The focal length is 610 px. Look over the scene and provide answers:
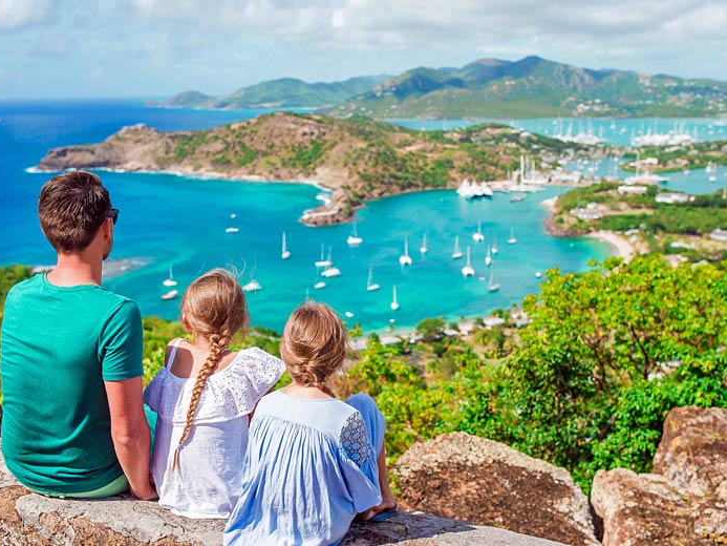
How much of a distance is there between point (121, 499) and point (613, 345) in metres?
6.95

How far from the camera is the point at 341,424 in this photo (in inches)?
92.7

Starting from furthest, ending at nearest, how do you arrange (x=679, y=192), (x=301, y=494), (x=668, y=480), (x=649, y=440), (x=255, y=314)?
(x=679, y=192) → (x=255, y=314) → (x=649, y=440) → (x=668, y=480) → (x=301, y=494)

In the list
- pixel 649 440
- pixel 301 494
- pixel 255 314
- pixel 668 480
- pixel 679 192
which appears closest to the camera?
pixel 301 494

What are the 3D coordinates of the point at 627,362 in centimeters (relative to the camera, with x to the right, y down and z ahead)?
(345, 117, 794)

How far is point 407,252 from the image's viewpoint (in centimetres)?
5168

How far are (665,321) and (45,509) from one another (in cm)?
754

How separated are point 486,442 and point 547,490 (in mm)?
805

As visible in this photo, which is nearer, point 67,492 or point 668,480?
point 67,492

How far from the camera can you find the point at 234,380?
2.50 m

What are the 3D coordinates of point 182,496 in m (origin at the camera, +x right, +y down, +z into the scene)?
(-0.77, 0.94, 2.58)

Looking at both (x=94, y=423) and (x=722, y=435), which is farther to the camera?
(x=722, y=435)

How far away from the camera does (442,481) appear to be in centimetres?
471

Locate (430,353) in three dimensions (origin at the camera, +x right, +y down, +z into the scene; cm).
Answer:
(348, 416, 3155)

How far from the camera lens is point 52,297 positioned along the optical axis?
2.36 m

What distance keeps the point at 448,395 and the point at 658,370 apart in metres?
2.63

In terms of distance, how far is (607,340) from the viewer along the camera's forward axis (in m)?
8.33

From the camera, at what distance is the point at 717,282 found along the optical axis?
332 inches

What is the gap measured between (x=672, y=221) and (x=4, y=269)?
5442cm

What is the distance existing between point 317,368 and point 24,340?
1157 mm

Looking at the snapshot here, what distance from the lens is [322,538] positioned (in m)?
2.37

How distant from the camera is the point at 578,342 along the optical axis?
24.4ft
